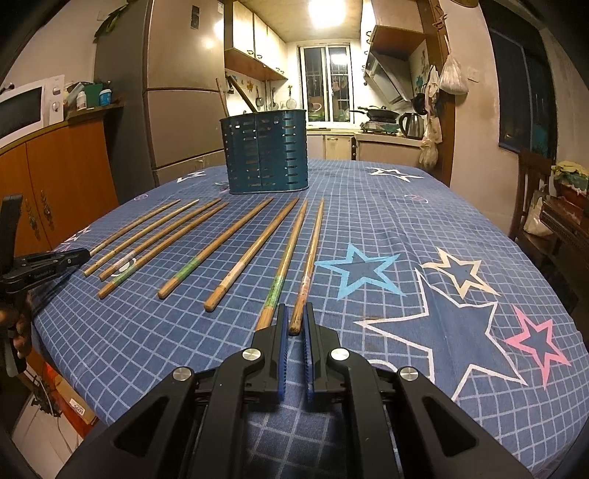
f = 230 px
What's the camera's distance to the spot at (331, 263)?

0.183 meters.

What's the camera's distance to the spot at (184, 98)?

0.776 meters.

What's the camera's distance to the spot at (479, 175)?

0.989 meters.

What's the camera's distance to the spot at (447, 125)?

0.945 meters.

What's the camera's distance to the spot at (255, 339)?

0.094 meters.

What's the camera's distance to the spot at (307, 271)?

0.171 meters.

